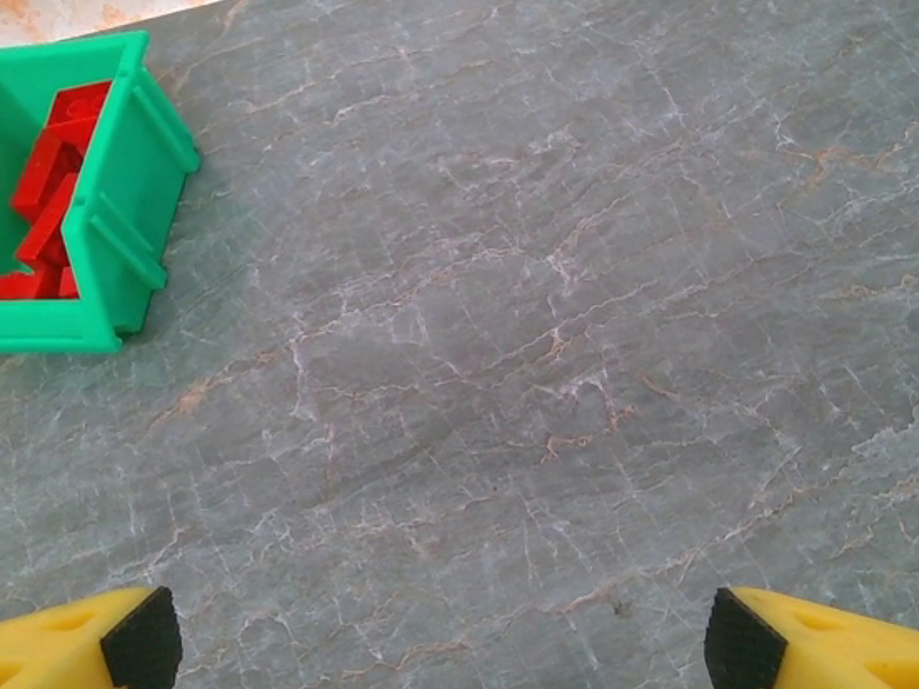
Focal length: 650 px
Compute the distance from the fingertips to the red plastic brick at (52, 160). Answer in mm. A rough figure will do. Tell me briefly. Around 430 mm, I'd say.
